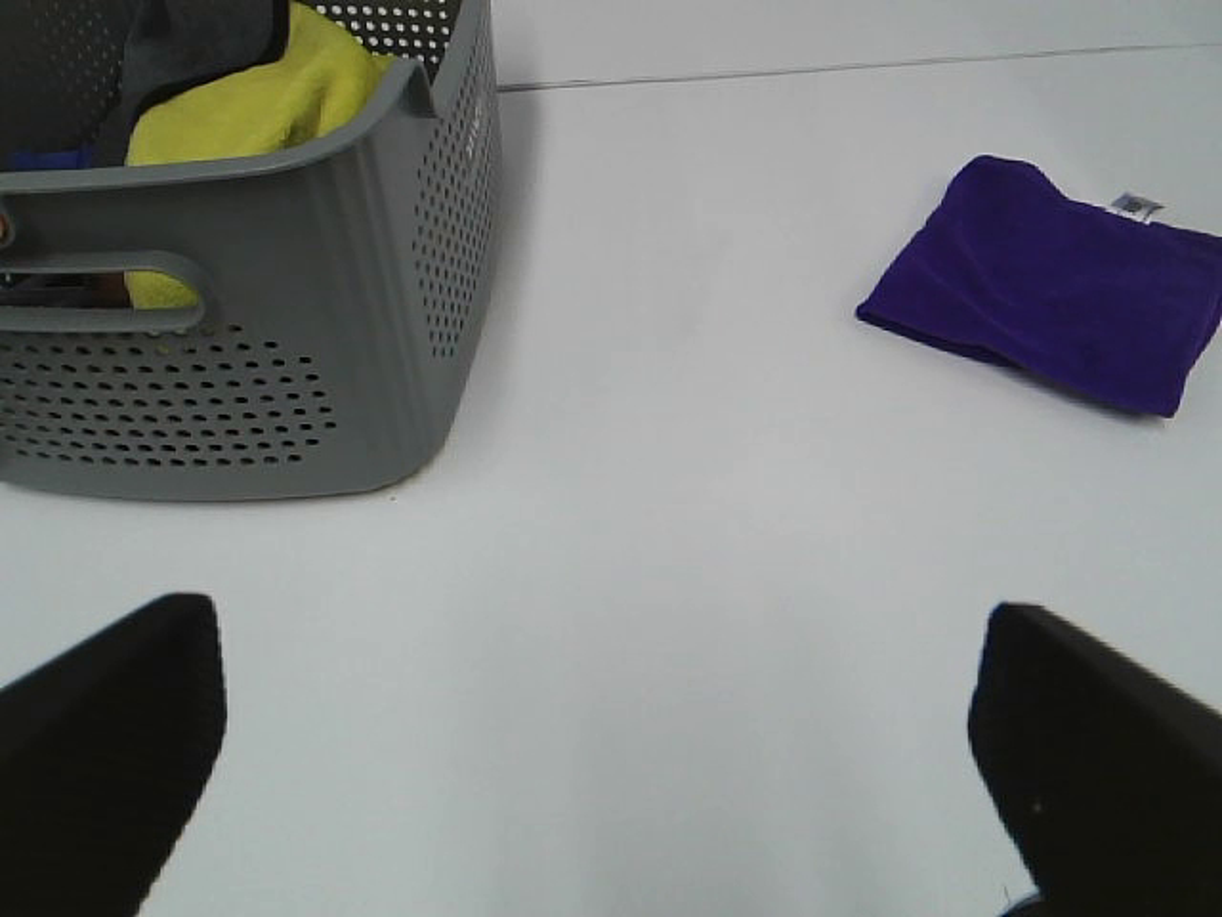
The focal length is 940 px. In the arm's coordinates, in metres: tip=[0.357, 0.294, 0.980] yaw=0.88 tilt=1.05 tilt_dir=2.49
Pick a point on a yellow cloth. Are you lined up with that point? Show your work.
Yellow cloth: at (268, 98)
Going straight down, the gripper lands: below the picture
Offset right in the picture: about -0.159 m
Offset up in the picture: about 0.334 m
Picture right, in the arm's axes = (cos(yaw), sin(yaw)) = (cos(0.88), sin(0.88)) = (0.637, 0.771)
Picture up, in the arm's axes = (-sin(yaw), cos(yaw)) = (-0.771, 0.637)
Move = offset right * picture right + offset up * picture up = -0.159 * (0.637, 0.771) + 0.334 * (-0.771, 0.637) = (-0.359, 0.090) m
New position = tip + move = (0.357, 0.294) + (-0.359, 0.090) = (-0.002, 0.384) m
Length of the move = sqrt((-0.359)^2 + 0.090^2) = 0.370 m
Lined up (within 0.02 m)? 0.370 >= 0.02, so no
